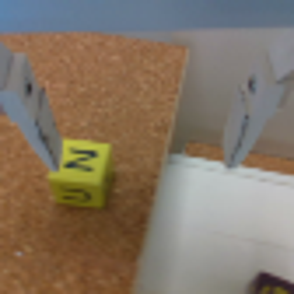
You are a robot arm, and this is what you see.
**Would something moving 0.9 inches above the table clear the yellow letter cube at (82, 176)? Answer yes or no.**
no

